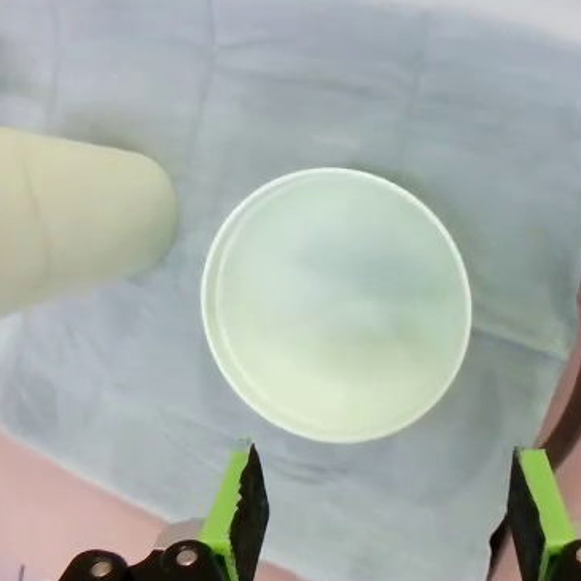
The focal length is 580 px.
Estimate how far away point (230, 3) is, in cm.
24.9
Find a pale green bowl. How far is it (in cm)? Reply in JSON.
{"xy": [338, 304], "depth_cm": 27.0}
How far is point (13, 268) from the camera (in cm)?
17.5
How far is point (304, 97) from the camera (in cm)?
26.5
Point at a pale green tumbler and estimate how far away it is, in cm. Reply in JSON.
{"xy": [7, 230], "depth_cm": 16.5}
